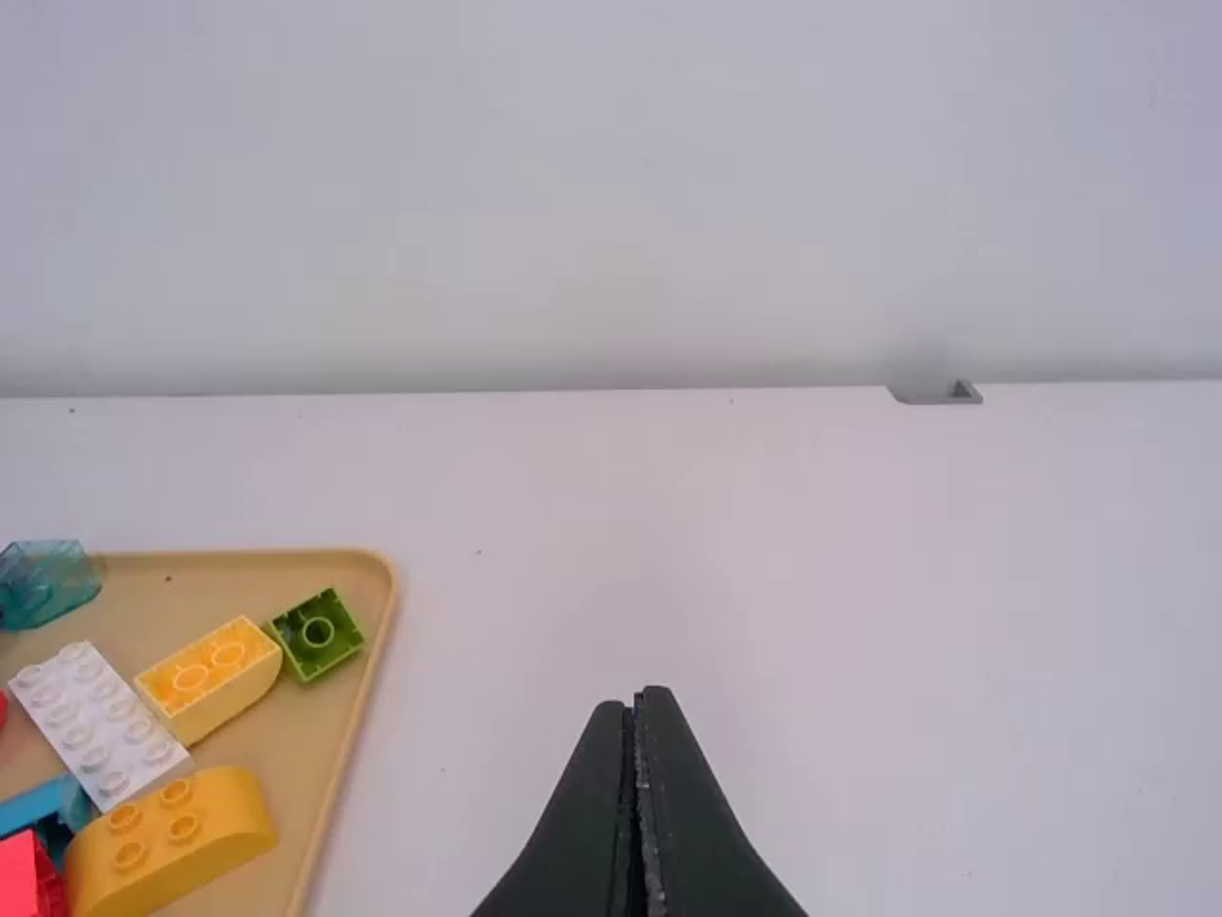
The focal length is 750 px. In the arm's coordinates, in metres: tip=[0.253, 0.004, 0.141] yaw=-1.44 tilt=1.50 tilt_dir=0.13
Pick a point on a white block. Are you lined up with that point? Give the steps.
White block: pixel (100, 723)
Spot straight below the gripper: below the image
Offset right in the image ≈ -0.214 m
Offset up in the image ≈ 0.140 m
Image right, in the arm's axes = (cos(yaw), sin(yaw)) = (cos(-1.44), sin(-1.44)) = (0.130, -0.991)
Image up, in the arm's axes = (-sin(yaw), cos(yaw)) = (0.991, 0.130)
Move = offset right · image right + offset up · image up = -0.214 · (0.130, -0.991) + 0.140 · (0.991, 0.130) = (0.111, 0.230) m
Goal = tip + move = (0.253, 0.004) + (0.111, 0.230) = (0.364, 0.234) m
Distance to move = √(0.111² + 0.230²) = 0.255 m
Lined up (within 0.02 m)? 0.255 ≥ 0.02, so no
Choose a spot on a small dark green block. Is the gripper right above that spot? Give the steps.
Small dark green block: pixel (317, 633)
Spot straight below the gripper: below the image
Offset right in the image ≈ -0.142 m
Offset up in the image ≈ 0.191 m
Image right, in the arm's axes = (cos(yaw), sin(yaw)) = (cos(-1.44), sin(-1.44)) = (0.130, -0.991)
Image up, in the arm's axes = (-sin(yaw), cos(yaw)) = (0.991, 0.130)
Move = offset right · image right + offset up · image up = -0.142 · (0.130, -0.991) + 0.191 · (0.991, 0.130) = (0.171, 0.166) m
Goal = tip + move = (0.253, 0.004) + (0.171, 0.166) = (0.424, 0.170) m
Distance to move = √(0.171² + 0.166²) = 0.238 m
Lined up (within 0.02 m)? 0.238 ≥ 0.02, so no
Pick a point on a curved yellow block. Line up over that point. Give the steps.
Curved yellow block: pixel (172, 843)
Spot straight below the gripper: below the image
Offset right in the image ≈ -0.153 m
Offset up in the image ≈ 0.085 m
Image right, in the arm's axes = (cos(yaw), sin(yaw)) = (cos(-1.44), sin(-1.44)) = (0.130, -0.991)
Image up, in the arm's axes = (-sin(yaw), cos(yaw)) = (0.991, 0.130)
Move = offset right · image right + offset up · image up = -0.153 · (0.130, -0.991) + 0.085 · (0.991, 0.130) = (0.064, 0.163) m
Goal = tip + move = (0.253, 0.004) + (0.064, 0.163) = (0.317, 0.167) m
Distance to move = √(0.064² + 0.163²) = 0.175 m
Lined up before the move (within 0.02 m)? 0.175 ≥ 0.02, so no
